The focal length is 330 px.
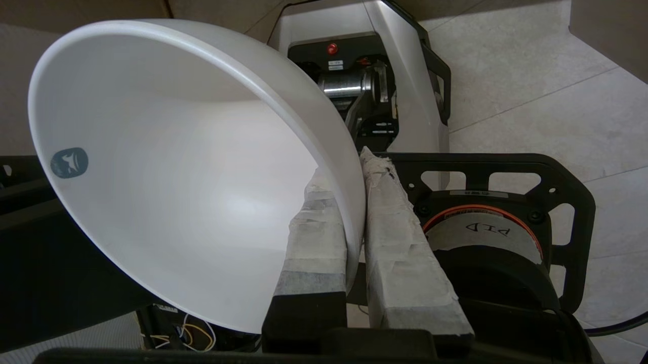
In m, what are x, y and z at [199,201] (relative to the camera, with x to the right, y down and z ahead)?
(-0.077, 0.011, 0.198)

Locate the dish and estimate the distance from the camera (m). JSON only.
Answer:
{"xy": [176, 176], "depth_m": 0.191}

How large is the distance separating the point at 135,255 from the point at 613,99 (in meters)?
1.238

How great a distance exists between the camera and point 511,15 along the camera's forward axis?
907 mm

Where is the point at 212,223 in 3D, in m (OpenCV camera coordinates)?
(-0.069, 0.024, 0.201)

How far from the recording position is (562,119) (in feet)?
3.288

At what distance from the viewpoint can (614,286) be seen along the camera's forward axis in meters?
1.250

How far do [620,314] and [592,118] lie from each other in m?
0.887

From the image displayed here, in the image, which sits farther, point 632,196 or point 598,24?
point 632,196

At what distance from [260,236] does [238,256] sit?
0.060 ft

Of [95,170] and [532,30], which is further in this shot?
[532,30]

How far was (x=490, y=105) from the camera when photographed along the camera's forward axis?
1052 mm

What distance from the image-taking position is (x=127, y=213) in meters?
0.182

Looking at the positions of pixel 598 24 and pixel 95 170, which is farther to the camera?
pixel 598 24

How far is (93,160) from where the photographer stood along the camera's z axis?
16.6 cm

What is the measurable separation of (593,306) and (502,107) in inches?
38.16

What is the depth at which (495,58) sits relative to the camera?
3.201 feet

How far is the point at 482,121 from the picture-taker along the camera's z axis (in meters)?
1.087
